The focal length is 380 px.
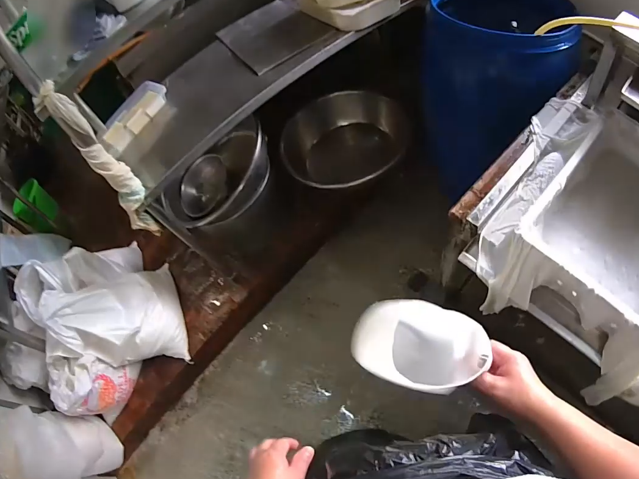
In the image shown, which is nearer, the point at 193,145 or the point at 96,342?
the point at 193,145

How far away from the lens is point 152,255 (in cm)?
185.1

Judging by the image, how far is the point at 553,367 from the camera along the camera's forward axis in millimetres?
1311

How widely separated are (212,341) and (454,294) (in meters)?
1.07

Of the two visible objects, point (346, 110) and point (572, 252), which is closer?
point (572, 252)

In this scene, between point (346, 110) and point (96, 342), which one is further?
point (346, 110)

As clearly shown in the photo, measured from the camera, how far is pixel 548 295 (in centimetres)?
63.9

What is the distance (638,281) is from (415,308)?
1.710 ft

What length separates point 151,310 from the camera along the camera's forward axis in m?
1.48

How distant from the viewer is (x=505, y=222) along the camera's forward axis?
0.72 meters

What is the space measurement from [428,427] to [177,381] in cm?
114.2

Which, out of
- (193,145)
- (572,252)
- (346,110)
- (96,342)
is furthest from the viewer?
(346,110)

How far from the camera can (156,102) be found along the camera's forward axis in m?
1.21

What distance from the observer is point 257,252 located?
1.64 metres

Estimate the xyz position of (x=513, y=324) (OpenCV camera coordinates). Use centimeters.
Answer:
(77.3, 34.5, 134.4)

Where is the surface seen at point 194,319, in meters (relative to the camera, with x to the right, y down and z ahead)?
(-0.584, 0.347, 1.628)

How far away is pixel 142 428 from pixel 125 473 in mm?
328

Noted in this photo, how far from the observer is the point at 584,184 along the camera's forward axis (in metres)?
0.68

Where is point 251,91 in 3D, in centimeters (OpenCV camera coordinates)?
(-23.4, -46.6, 112.2)

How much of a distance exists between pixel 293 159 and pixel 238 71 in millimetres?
570

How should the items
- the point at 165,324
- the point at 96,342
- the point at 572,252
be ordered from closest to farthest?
the point at 572,252 → the point at 96,342 → the point at 165,324

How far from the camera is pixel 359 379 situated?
144.1 cm

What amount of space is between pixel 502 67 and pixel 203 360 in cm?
167.7
